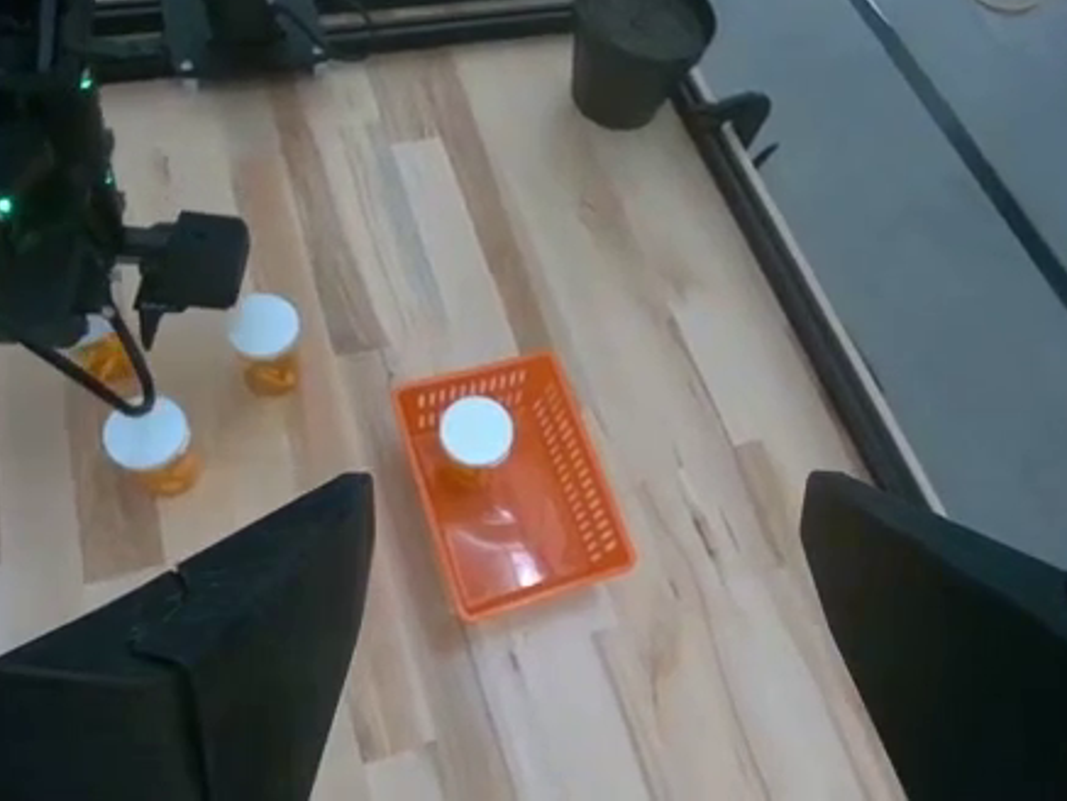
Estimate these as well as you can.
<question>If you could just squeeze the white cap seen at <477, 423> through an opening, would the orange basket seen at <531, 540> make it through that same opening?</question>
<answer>no</answer>
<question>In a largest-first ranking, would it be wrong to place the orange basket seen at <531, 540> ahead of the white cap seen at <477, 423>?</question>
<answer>no</answer>
